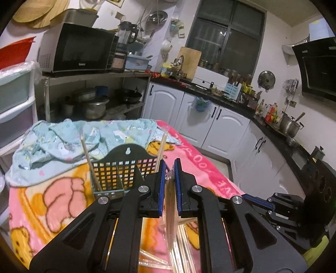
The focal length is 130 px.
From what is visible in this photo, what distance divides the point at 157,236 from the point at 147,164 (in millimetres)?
185

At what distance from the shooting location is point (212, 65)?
5.451 ft

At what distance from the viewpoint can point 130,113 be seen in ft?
5.077

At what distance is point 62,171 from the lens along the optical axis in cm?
28.5

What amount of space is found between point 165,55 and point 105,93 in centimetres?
120.2

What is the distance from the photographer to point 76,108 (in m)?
0.797

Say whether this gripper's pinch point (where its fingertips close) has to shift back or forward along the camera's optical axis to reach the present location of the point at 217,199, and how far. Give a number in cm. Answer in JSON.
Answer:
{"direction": "back", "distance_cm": 6.4}

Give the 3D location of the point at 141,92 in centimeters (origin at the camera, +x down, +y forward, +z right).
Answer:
(-49.3, 147.9, -31.4)

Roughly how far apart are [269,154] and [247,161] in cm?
34.4

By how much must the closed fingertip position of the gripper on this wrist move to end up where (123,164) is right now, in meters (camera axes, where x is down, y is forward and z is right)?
(0.034, 0.148, -0.100)

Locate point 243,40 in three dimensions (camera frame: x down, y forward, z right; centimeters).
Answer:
(-146.8, 138.7, 118.6)

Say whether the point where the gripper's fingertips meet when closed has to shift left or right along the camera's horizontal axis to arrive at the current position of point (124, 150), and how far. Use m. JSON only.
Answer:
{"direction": "left", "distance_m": 0.091}

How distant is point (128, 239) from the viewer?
4.1 centimetres

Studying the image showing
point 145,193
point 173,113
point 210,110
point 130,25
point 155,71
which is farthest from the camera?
point 155,71

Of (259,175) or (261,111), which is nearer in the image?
(259,175)

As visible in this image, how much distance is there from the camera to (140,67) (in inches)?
47.27

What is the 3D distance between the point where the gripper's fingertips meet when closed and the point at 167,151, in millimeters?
419

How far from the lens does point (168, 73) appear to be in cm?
178.3

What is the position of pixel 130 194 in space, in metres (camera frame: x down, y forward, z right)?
(0.037, 0.072, -0.023)

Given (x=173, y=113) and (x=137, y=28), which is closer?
(x=137, y=28)

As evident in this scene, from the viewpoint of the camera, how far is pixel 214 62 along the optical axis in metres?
1.688

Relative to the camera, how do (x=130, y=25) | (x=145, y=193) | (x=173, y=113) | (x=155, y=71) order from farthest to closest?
(x=155, y=71) → (x=173, y=113) → (x=130, y=25) → (x=145, y=193)

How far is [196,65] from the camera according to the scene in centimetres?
166.4

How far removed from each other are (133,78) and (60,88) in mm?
906

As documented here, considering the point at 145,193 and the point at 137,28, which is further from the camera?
the point at 137,28

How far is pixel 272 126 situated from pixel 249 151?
351 millimetres

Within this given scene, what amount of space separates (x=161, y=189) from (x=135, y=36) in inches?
45.00
